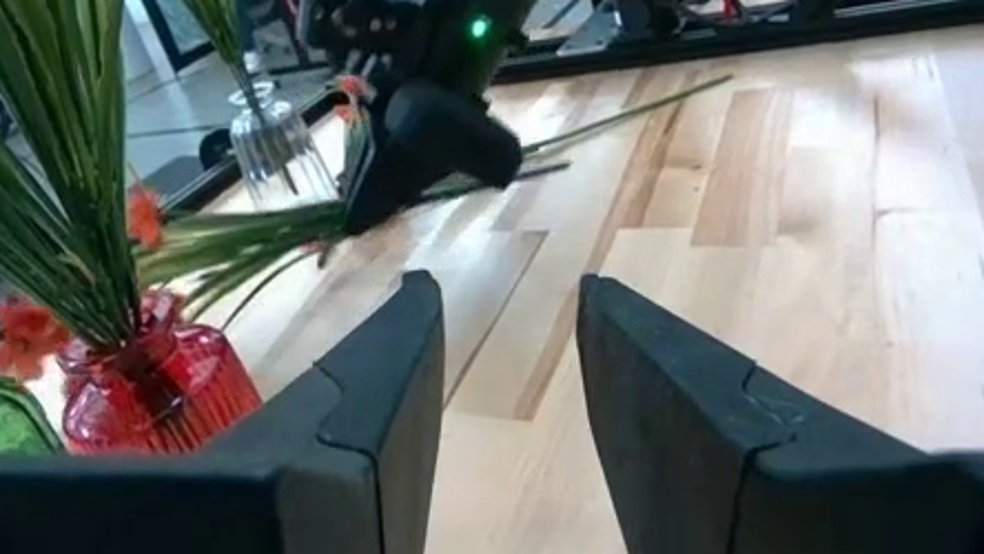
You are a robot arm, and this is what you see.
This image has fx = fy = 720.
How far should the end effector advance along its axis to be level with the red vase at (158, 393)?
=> 7.3 cm
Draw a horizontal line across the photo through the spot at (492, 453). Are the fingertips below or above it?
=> above
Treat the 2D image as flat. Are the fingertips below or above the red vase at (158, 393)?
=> above
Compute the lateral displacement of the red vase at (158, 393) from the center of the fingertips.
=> 9.3 cm left
